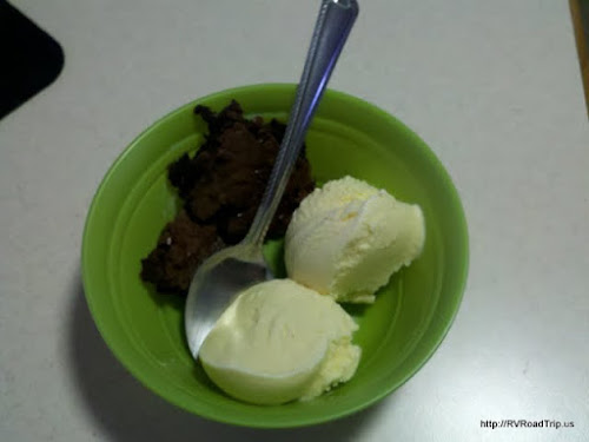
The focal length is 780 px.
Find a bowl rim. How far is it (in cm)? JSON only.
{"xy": [315, 419], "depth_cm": 27.8}
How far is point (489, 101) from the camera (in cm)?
41.4
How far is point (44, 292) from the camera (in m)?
0.36
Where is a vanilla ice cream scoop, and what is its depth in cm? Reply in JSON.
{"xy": [280, 344], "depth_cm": 30.8}
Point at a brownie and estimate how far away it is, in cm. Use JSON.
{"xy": [222, 195], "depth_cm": 33.5}
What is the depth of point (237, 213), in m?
0.34
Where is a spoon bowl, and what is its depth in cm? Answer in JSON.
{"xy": [220, 289], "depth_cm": 33.8}
